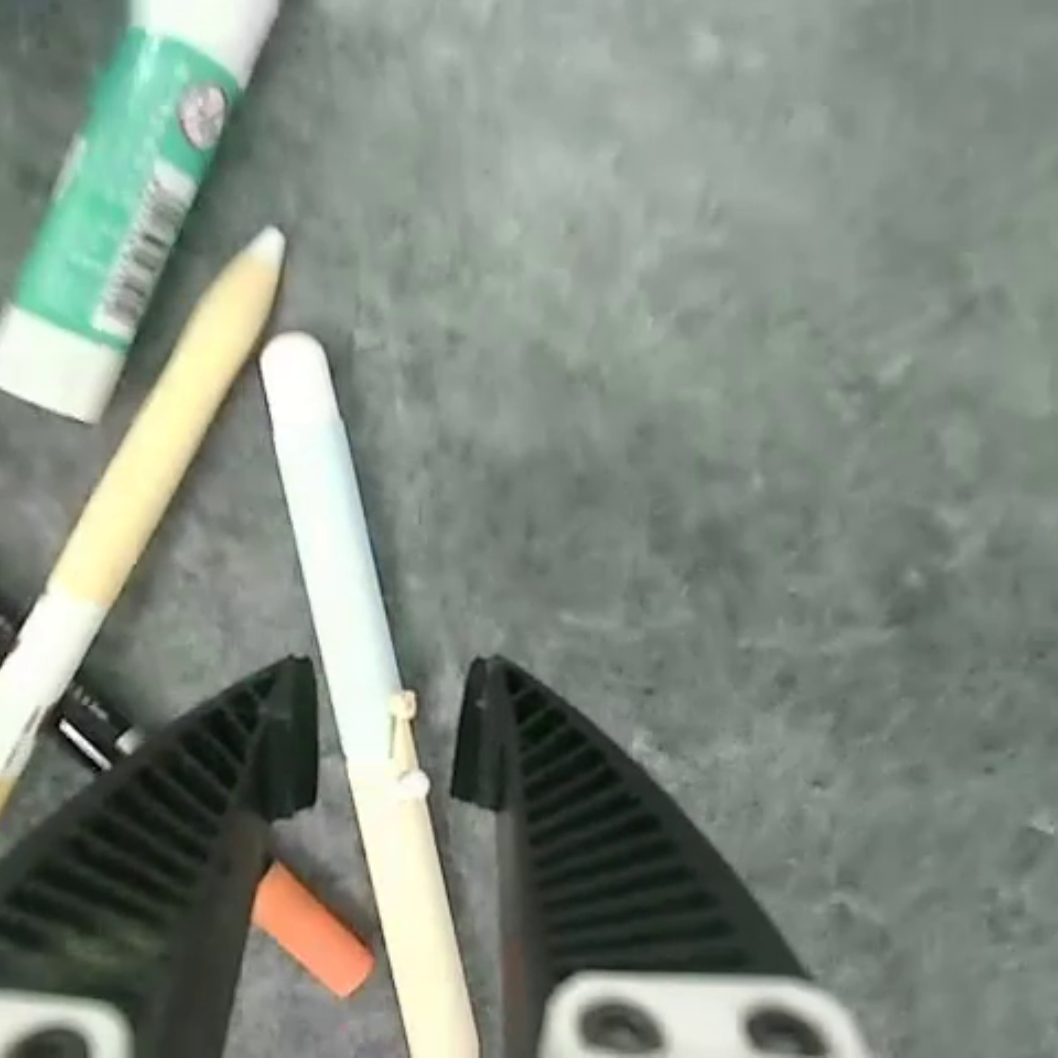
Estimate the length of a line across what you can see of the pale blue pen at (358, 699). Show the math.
Actual size ≈ 1.2 cm
Edges: (333, 705), (404, 690)
Size in pixels = √((404 − 333)² + (705 − 690)²) = 73 px
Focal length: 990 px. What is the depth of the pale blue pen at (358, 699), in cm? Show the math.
Depth = focal length × actual size ÷ size in pixels = 990 × 1.2 ÷ 73 = 16.3 cm
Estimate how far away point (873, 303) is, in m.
0.164
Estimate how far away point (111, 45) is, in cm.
16.6
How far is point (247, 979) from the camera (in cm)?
17.4
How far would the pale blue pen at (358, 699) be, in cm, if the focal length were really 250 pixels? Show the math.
Depth = focal length × actual size ÷ size in pixels = 250 × 1.2 ÷ 73 = 4.1 cm
